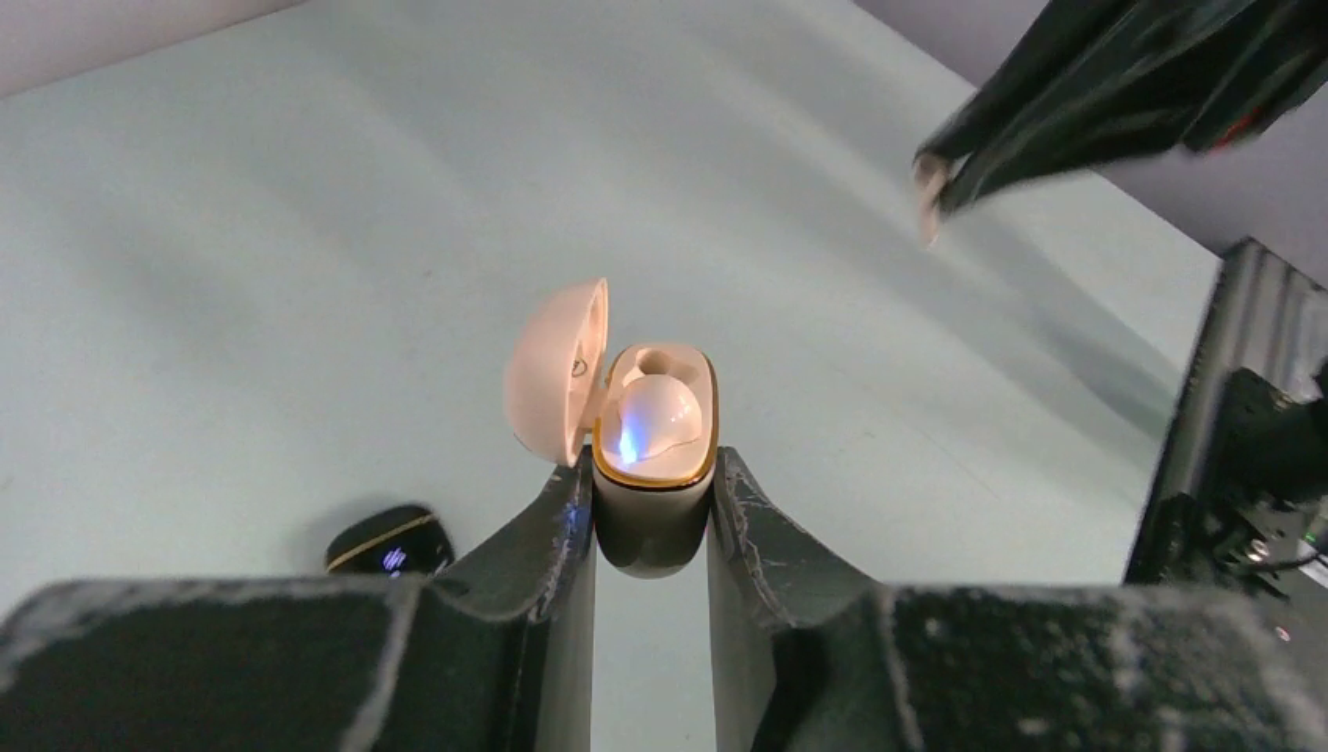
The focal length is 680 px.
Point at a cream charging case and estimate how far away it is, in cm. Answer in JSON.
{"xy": [647, 408], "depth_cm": 12.0}
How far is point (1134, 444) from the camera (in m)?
0.500
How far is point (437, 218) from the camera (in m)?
0.436
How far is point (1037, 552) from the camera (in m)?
0.428
